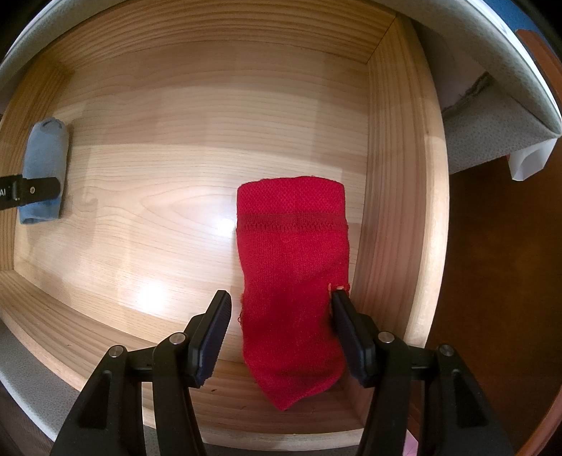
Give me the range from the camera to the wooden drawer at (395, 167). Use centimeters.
About 11.4 centimeters.
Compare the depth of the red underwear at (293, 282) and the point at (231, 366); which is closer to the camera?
The red underwear at (293, 282) is the nearer one.
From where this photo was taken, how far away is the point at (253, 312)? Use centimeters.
11.2 centimeters or so.
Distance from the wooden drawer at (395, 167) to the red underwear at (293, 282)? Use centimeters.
approx 8.8 centimeters
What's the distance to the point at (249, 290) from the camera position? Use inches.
Roughly 4.5 inches from the viewpoint.
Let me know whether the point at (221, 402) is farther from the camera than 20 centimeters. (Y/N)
N
